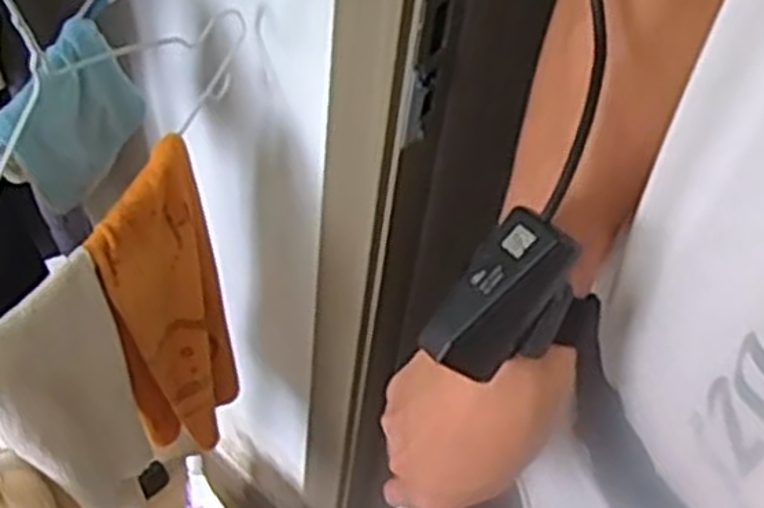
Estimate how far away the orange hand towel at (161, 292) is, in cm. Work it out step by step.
Edges: (141, 169), (211, 450)
Real size ~ 27.1 cm
Apparent size = sqrt((211 - 141)**2 + (450 - 169)**2) = 290 px
Focal length ~ 930 px
Distance = focal length * real size / apparent size = 930 * 27.1 / 290 = 86.9 cm
